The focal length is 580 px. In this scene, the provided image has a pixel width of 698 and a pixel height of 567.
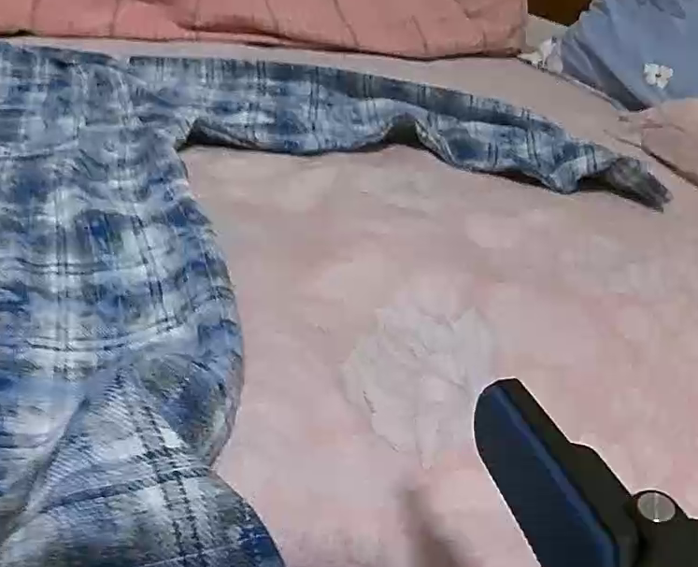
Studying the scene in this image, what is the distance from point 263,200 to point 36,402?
0.691 feet

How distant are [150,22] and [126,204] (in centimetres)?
51.8

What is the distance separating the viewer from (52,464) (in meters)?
0.124

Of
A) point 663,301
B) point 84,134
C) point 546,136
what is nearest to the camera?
point 663,301

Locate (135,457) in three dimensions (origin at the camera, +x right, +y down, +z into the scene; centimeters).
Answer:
(-4.8, 4.2, 12.4)

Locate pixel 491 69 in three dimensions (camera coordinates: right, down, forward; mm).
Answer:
(233, -322, 838)

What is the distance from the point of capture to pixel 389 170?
43.0 centimetres

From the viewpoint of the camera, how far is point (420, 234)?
1.135 feet

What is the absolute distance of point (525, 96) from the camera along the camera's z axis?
0.730m

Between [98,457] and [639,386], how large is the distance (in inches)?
9.27

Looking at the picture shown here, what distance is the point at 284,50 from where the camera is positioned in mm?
746

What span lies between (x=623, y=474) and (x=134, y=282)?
0.224 meters

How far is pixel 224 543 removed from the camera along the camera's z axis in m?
0.122

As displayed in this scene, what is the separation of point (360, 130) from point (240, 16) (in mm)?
373

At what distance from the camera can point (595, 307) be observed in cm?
30.6

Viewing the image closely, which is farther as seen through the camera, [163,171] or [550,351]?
[163,171]

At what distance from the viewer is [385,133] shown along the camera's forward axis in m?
0.469

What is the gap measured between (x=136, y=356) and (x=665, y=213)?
44.9cm

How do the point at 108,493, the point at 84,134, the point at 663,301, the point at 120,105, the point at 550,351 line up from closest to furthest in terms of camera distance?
the point at 108,493 → the point at 550,351 → the point at 663,301 → the point at 84,134 → the point at 120,105

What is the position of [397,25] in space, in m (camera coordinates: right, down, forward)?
(0.086, -0.388, 0.820)

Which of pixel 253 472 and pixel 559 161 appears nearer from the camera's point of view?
pixel 253 472

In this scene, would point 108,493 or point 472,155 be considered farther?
point 472,155

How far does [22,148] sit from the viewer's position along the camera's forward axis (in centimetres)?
35.7
